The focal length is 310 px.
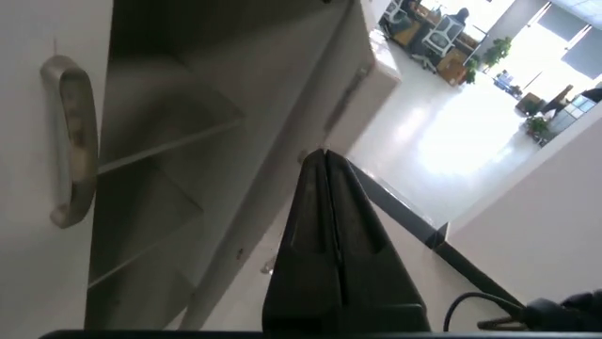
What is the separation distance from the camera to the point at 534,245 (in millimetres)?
1224

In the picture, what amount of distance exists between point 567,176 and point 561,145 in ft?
0.388

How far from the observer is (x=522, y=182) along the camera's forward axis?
1.222 metres

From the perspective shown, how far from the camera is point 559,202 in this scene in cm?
115.5

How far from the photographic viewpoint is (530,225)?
1.229 metres

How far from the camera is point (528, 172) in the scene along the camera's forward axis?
121.2 centimetres

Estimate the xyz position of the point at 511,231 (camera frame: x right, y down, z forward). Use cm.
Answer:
(88.8, 24.1, 127.6)

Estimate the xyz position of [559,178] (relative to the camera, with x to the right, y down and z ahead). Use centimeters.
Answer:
(97.9, 1.8, 114.3)

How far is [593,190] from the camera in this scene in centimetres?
108.1

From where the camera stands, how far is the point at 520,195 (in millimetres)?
1234

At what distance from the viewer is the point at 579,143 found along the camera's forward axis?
3.578 ft

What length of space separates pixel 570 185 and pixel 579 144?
0.506 ft

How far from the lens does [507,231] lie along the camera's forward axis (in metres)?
1.283

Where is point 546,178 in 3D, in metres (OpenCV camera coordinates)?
(0.953, 0.018, 1.169)
